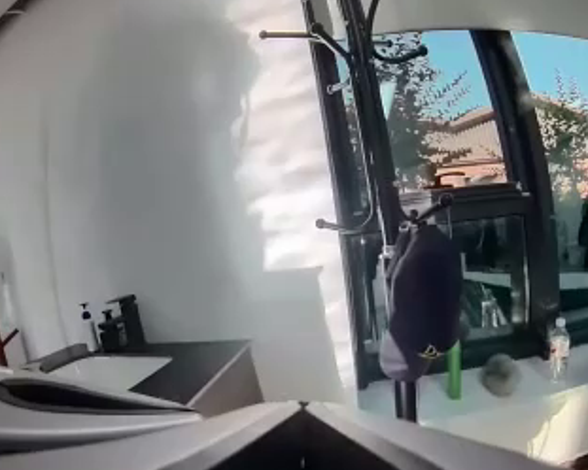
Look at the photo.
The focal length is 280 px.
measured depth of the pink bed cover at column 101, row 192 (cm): No pink bed cover in view
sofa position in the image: Sofa not found
